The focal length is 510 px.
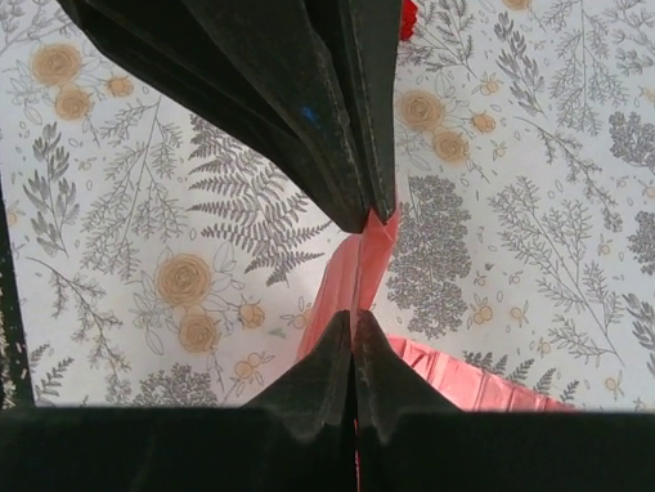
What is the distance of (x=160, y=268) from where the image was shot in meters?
0.381

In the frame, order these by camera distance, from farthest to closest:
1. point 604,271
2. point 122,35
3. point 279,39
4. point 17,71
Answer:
point 17,71, point 604,271, point 122,35, point 279,39

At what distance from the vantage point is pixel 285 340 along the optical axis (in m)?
0.368

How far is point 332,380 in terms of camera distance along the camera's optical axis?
9.2 centimetres

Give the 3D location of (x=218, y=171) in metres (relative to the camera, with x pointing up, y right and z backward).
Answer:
(0.058, -0.086, -0.406)

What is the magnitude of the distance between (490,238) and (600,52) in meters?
0.222

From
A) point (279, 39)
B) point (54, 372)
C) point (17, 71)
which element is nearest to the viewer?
point (279, 39)

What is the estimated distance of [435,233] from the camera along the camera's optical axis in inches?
15.63

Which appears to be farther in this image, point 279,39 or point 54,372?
point 54,372

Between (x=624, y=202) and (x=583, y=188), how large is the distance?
37mm

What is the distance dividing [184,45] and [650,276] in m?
0.418

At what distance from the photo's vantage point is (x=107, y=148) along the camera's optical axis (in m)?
0.408

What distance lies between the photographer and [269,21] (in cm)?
7.5

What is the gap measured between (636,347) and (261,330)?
0.288 metres

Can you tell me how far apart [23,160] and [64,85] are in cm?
7.1

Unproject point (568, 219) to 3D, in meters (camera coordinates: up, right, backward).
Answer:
(0.022, 0.199, -0.405)

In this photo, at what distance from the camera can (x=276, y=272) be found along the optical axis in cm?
38.3

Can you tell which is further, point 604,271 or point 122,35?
point 604,271

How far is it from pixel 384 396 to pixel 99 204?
0.364 metres

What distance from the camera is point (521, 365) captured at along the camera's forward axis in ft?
1.210

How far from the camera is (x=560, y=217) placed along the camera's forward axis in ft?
1.330

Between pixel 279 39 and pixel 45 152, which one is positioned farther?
pixel 45 152

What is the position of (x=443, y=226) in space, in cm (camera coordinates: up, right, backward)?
(1.6, 9.3, -39.9)
